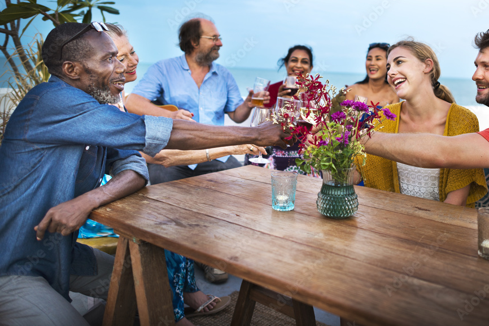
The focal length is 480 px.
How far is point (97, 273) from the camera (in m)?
1.529
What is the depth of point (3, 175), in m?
1.288
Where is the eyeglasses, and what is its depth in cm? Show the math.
Pixel: (85, 30)
Endpoints: (59, 48), (104, 22)
Apparent span = sqrt((104 - 59)^2 + (48 - 22)^2) = 52 px
True span ≈ 14.8 cm
Distance = focal length * true span / apparent span = 480 * 14.8 / 52 = 136.6 cm
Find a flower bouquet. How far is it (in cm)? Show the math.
Pixel: (332, 140)
Endpoints: (318, 74), (343, 217)
Apparent span = sqrt((343 - 318)^2 + (217 - 74)^2) = 145 px
True span ≈ 37.3 cm
Distance = focal length * true span / apparent span = 480 * 37.3 / 145 = 123.5 cm
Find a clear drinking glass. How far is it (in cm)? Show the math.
Pixel: (256, 121)
Endpoints: (258, 163), (261, 107)
Apparent span = sqrt((261 - 258)^2 + (163 - 107)^2) = 56 px
True span ≈ 18.9 cm
Distance = focal length * true span / apparent span = 480 * 18.9 / 56 = 162.0 cm
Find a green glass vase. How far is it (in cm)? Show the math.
Pixel: (337, 194)
Endpoints: (336, 217), (339, 169)
Apparent span = sqrt((339 - 336)^2 + (217 - 169)^2) = 48 px
True span ≈ 12.7 cm
Distance = focal length * true span / apparent span = 480 * 12.7 / 48 = 127.0 cm
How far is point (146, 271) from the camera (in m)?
1.287
